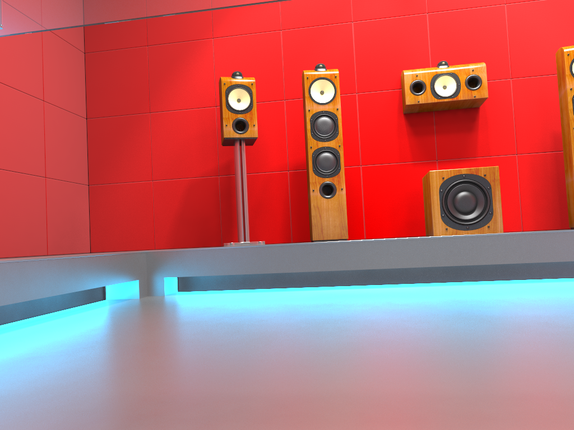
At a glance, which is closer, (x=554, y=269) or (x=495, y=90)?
(x=554, y=269)

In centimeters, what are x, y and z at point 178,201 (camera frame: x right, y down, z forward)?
(-78, -10, 357)

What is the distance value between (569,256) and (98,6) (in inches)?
99.9

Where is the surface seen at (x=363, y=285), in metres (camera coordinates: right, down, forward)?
(0.42, 0.39, 2.73)

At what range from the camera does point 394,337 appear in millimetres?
1310

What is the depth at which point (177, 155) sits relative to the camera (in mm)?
3582

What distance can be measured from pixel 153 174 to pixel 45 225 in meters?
0.81

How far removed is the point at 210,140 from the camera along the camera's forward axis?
140 inches

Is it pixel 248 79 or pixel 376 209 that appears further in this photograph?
pixel 376 209

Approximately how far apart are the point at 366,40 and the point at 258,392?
118 inches

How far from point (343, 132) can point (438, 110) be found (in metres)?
0.64

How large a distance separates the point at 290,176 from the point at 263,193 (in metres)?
0.23

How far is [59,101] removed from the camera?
3382 mm

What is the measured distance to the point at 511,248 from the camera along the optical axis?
8.04 ft

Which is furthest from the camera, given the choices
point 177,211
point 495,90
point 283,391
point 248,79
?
point 177,211

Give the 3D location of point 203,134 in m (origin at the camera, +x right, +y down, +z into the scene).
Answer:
(-0.60, -0.58, 3.56)

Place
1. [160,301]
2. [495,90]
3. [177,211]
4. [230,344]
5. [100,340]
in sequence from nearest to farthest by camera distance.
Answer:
1. [230,344]
2. [100,340]
3. [160,301]
4. [495,90]
5. [177,211]

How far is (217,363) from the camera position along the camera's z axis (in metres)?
1.12

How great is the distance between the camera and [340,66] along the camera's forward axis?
11.2ft

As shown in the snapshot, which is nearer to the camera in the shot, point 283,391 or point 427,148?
point 283,391

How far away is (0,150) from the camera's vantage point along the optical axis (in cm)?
280

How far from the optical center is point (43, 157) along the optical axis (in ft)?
10.4

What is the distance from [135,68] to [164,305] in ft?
6.93
